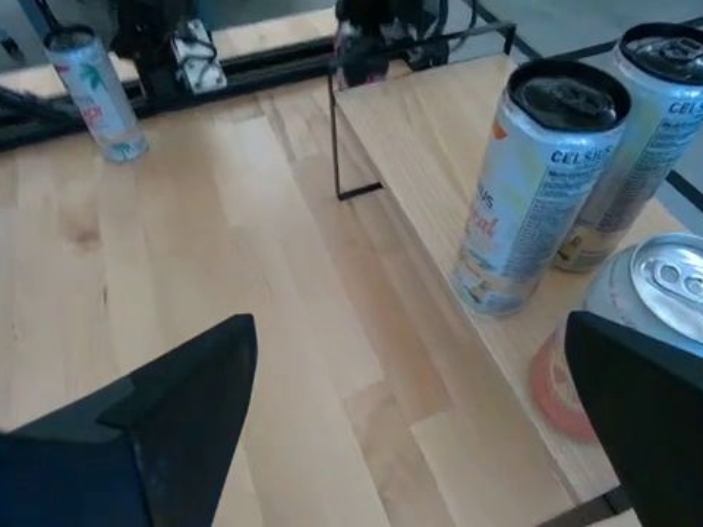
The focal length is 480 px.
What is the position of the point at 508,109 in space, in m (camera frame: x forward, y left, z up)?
(0.211, -0.071, 0.069)

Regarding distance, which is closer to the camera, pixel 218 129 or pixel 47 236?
pixel 47 236

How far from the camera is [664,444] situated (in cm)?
7.6

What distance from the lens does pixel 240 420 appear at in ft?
0.322

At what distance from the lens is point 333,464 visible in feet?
1.323

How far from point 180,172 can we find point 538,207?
1.653 feet

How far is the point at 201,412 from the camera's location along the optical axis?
7.8 cm

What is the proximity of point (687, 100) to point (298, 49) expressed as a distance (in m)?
0.639

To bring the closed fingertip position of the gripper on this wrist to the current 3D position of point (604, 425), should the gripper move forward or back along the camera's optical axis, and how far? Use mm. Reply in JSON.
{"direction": "back", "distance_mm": 17}

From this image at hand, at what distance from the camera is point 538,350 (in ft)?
0.935

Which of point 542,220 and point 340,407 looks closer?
point 542,220

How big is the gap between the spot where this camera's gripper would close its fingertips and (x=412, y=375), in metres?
0.353

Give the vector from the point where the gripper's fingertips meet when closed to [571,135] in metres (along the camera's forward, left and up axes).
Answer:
(0.090, -0.080, 0.073)

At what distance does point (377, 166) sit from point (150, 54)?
404 millimetres

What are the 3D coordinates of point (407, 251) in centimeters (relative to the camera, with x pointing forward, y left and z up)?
(53.6, -6.4, 1.4)

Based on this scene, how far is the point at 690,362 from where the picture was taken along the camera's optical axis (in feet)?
0.265

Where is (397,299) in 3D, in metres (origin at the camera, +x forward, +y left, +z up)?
(0.498, -0.049, -0.037)

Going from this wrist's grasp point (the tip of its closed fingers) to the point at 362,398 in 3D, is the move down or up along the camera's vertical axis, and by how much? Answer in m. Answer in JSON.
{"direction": "down", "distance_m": 0.105}

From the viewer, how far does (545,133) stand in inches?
7.92

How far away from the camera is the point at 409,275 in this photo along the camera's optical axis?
1.691 ft

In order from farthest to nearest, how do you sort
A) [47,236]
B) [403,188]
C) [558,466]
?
1. [47,236]
2. [403,188]
3. [558,466]

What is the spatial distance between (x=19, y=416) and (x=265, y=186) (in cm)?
34.5

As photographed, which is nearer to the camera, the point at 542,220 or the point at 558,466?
the point at 542,220

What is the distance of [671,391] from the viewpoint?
0.242 ft

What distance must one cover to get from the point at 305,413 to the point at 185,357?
368mm

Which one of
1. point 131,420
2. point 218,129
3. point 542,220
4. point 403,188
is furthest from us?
point 218,129

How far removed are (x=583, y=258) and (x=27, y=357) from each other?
1.657 feet
